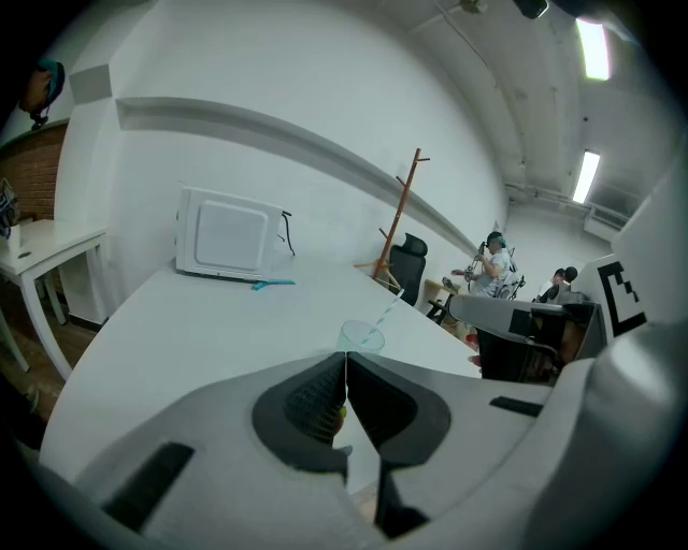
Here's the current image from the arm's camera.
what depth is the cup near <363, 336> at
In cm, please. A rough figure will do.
27
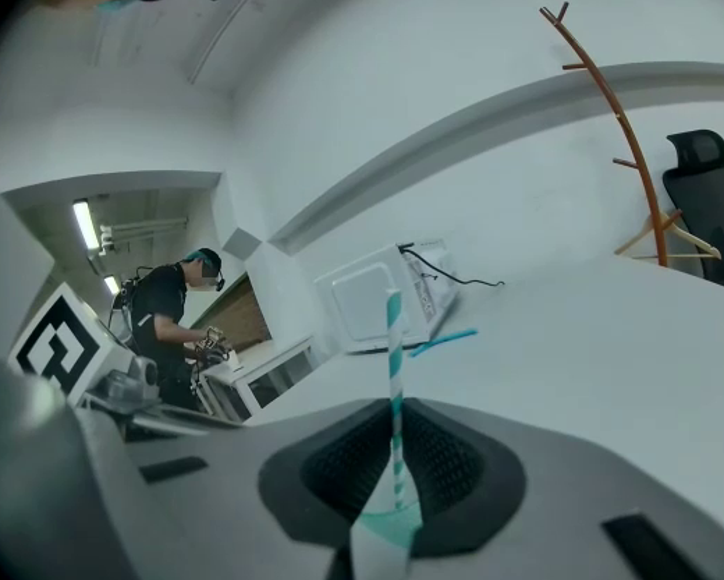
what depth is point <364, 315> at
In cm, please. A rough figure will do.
54
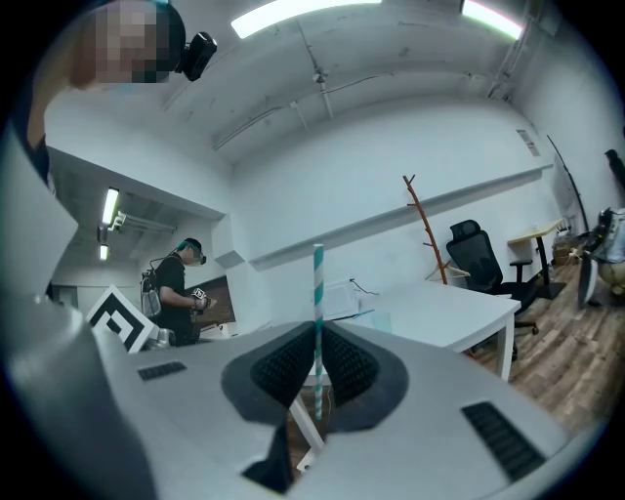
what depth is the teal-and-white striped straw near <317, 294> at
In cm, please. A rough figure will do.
10
